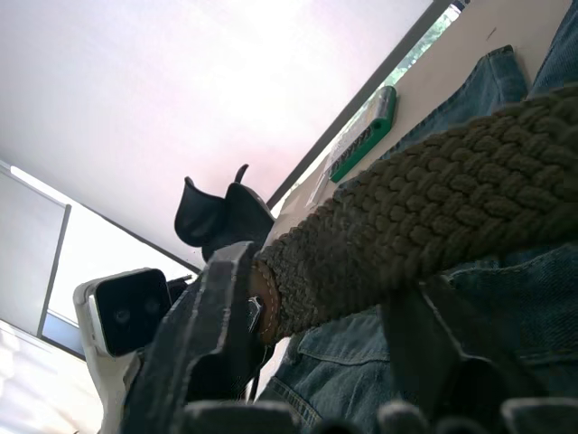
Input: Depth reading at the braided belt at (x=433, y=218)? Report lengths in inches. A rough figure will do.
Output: 3 inches.
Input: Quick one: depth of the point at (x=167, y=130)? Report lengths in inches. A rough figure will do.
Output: 46 inches.
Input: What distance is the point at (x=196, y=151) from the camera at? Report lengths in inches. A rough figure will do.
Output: 46 inches.
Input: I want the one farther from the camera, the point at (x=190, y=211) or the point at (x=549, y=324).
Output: The point at (x=190, y=211).
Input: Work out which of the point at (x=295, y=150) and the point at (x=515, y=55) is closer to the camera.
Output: The point at (x=515, y=55).
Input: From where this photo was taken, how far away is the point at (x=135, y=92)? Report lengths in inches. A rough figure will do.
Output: 44 inches.
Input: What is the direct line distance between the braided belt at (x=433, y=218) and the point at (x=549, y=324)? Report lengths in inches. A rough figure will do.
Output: 4 inches.
